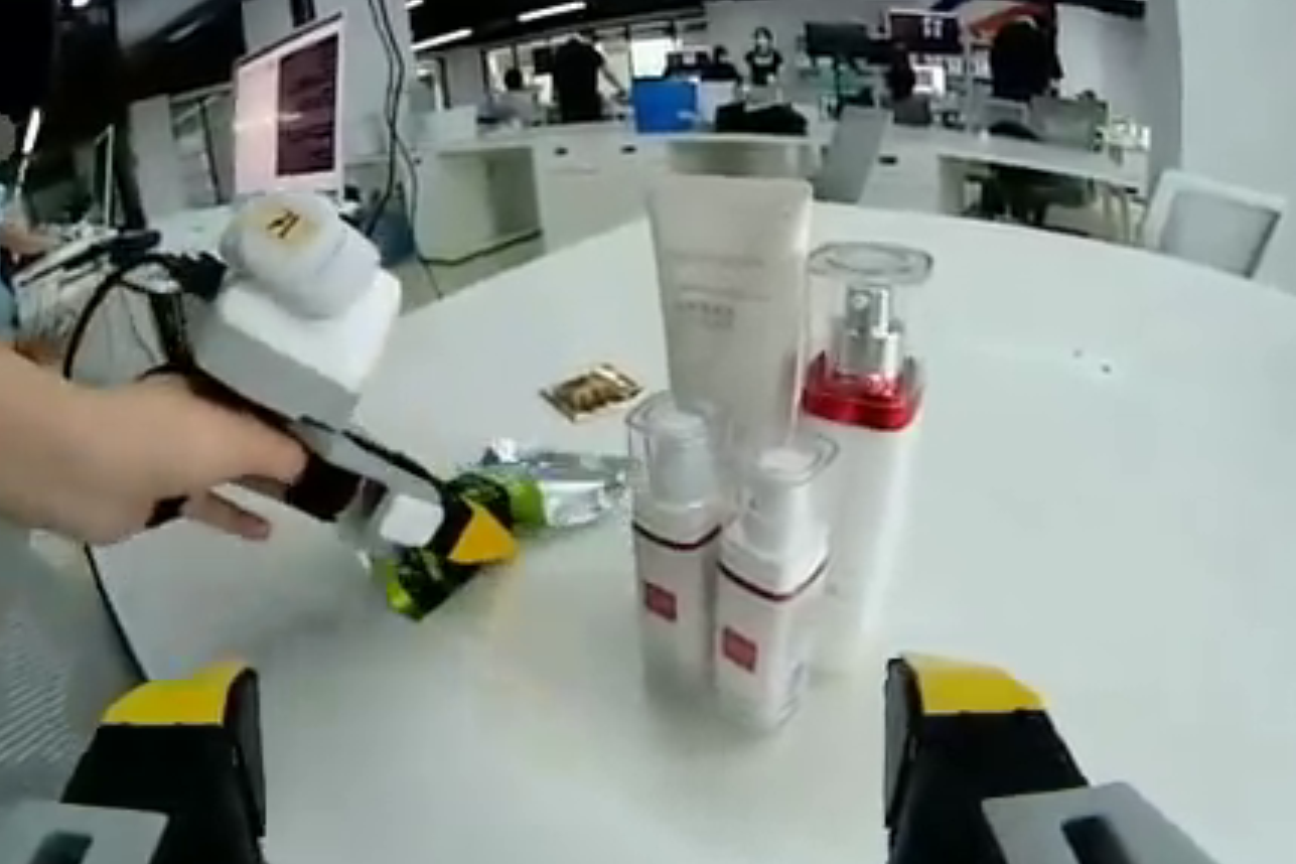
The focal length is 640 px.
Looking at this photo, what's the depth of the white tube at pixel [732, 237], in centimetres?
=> 20.0 cm.
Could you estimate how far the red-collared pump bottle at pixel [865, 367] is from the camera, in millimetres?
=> 179 mm.
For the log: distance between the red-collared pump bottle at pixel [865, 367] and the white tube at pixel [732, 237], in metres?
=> 0.060 m.
